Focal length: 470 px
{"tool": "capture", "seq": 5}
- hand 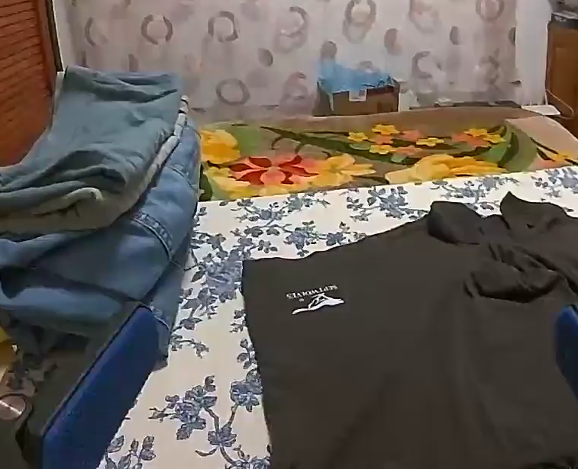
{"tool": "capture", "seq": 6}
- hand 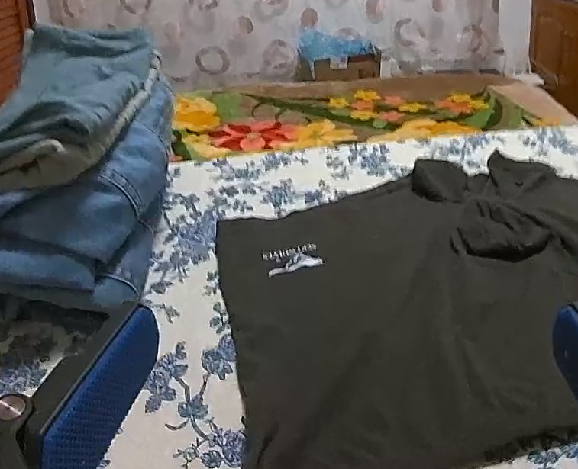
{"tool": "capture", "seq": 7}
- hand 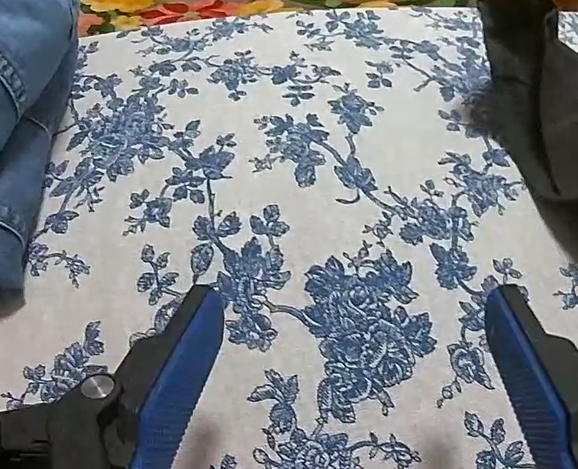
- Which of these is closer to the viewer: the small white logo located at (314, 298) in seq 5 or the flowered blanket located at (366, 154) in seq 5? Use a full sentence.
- Between the small white logo located at (314, 298) in seq 5 and the flowered blanket located at (366, 154) in seq 5, the lens is nearest to the small white logo.
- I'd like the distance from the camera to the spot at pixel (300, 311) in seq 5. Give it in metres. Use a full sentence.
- The range from the camera to the spot at pixel (300, 311) in seq 5 is 0.366 meters.
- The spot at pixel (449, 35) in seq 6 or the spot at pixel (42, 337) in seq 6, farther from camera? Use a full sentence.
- Looking at the spot at pixel (449, 35) in seq 6 and the spot at pixel (42, 337) in seq 6, the one further back is the spot at pixel (449, 35) in seq 6.
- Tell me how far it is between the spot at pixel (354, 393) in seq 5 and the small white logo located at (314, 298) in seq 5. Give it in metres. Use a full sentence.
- Going straight from the spot at pixel (354, 393) in seq 5 to the small white logo located at (314, 298) in seq 5 covers 0.104 meters.
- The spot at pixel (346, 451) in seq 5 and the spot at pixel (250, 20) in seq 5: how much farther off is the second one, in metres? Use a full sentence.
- Depth-wise, the spot at pixel (250, 20) in seq 5 exceeds the spot at pixel (346, 451) in seq 5 by 1.738 meters.
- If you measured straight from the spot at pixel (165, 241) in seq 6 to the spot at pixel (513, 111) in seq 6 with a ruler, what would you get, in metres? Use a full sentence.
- The spot at pixel (513, 111) in seq 6 lies at a distance from the spot at pixel (165, 241) in seq 6 of about 1.199 meters.
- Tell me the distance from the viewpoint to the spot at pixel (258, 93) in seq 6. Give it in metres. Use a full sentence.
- The camera is separated from the spot at pixel (258, 93) in seq 6 by 1.434 meters.
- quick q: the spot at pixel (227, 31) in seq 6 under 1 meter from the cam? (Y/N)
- N
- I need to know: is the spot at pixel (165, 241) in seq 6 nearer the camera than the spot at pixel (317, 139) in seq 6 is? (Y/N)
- Y
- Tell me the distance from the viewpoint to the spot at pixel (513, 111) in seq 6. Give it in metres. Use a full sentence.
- The distance from the camera to the spot at pixel (513, 111) in seq 6 comes out to 1.252 meters.
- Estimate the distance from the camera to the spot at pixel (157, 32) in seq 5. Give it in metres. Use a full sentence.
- The estimated depth of the spot at pixel (157, 32) in seq 5 from the camera is 2.011 meters.
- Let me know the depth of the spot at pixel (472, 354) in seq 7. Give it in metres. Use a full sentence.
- In camera coordinates, the spot at pixel (472, 354) in seq 7 has a depth of 0.166 meters.
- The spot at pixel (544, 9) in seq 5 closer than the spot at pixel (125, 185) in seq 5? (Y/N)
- N
